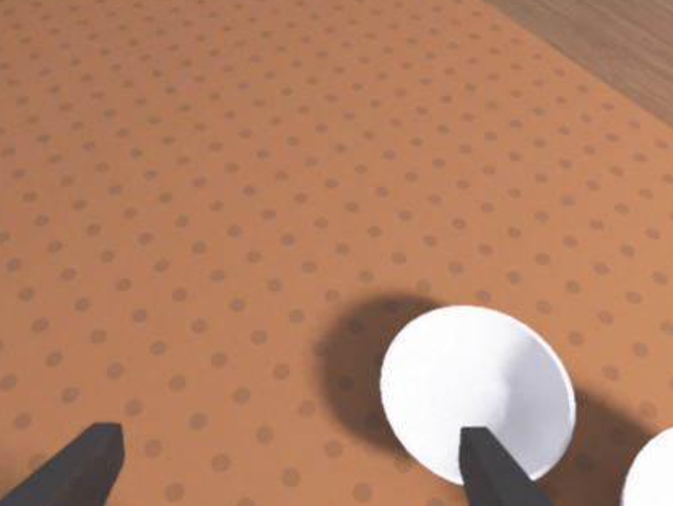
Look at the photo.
What's the depth of the bowl at (x=477, y=388) in this frame? Use a full sentence. In this image, the depth of the bowl at (x=477, y=388) is roughly 0.414 m.
Estimate the extra distance from the camera to point (x=397, y=65) compared with point (x=428, y=384). Use a full sentence. The front-to-back separation from point (x=428, y=384) back to point (x=397, y=65) is 0.231 m.
Tell me the distance between the bowl at (x=477, y=388) and point (x=652, y=503). Use a full sentence. Measured in 3D, the distance from the bowl at (x=477, y=388) to point (x=652, y=503) is 0.130 m.
Does the camera see point (x=652, y=503) at a greater distance than point (x=184, y=82)? True or false? false
